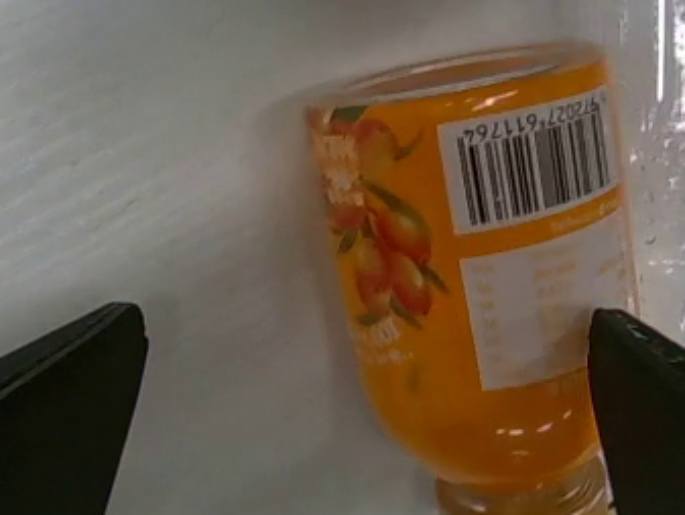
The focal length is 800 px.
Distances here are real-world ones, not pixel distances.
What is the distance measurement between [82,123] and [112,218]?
2.1 centimetres

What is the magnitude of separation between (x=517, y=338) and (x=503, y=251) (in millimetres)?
17

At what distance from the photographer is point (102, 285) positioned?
0.583ft

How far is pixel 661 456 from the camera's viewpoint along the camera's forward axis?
0.349 feet

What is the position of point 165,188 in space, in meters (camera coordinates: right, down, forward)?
(-0.039, -0.015, 0.178)

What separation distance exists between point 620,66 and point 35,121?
14.8 cm

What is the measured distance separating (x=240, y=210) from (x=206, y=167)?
1.3 cm

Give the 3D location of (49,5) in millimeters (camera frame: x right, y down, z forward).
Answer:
(-59, -51, 162)

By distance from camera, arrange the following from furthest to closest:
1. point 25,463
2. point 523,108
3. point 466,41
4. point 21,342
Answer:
point 466,41 > point 21,342 > point 523,108 > point 25,463

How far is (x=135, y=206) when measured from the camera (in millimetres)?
177

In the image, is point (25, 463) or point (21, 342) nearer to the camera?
point (25, 463)

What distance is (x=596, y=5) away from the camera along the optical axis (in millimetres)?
206

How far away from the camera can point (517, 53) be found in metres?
0.19

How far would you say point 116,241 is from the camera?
177 millimetres

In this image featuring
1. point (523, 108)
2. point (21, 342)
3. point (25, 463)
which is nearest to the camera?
point (25, 463)

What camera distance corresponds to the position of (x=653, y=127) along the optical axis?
8.66 inches

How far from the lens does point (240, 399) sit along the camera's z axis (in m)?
0.19

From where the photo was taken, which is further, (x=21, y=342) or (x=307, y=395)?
(x=307, y=395)

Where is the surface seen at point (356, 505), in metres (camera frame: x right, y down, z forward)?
(0.004, 0.065, 0.212)

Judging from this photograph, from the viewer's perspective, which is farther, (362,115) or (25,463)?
(362,115)

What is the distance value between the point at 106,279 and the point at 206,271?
2.2 centimetres

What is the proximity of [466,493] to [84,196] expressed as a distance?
0.10 m

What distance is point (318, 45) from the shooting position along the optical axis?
0.18 m
